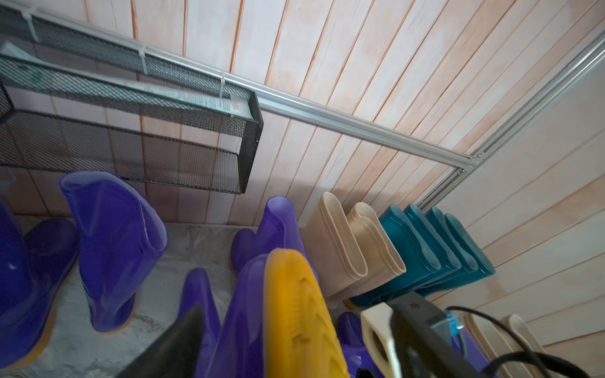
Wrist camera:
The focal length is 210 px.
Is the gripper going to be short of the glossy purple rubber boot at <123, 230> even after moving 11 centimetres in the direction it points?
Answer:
yes
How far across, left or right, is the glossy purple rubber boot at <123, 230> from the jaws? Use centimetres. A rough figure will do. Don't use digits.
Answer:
twenty-two centimetres to the left
